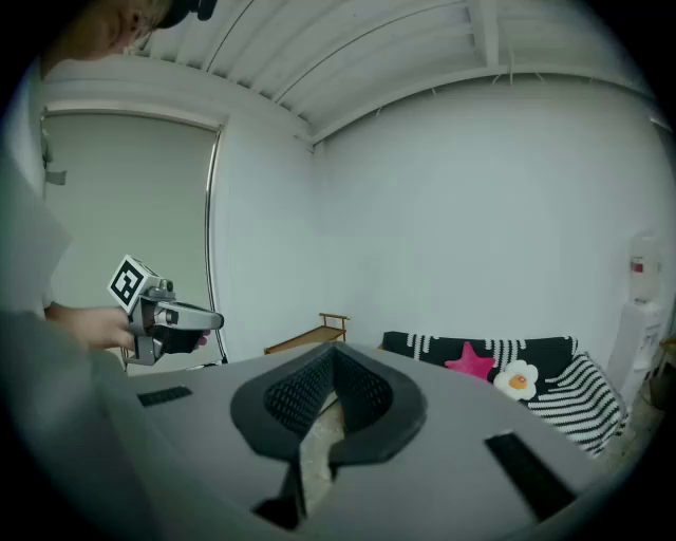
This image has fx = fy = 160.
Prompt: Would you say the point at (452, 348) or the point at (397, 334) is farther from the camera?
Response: point at (397, 334)

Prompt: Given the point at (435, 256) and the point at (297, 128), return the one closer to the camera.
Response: point at (435, 256)

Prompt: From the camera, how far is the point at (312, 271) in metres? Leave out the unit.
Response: 1.58

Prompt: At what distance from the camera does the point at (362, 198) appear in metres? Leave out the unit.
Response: 1.41

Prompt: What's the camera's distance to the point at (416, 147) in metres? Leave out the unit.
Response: 1.08

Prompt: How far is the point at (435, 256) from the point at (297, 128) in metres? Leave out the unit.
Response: 1.91

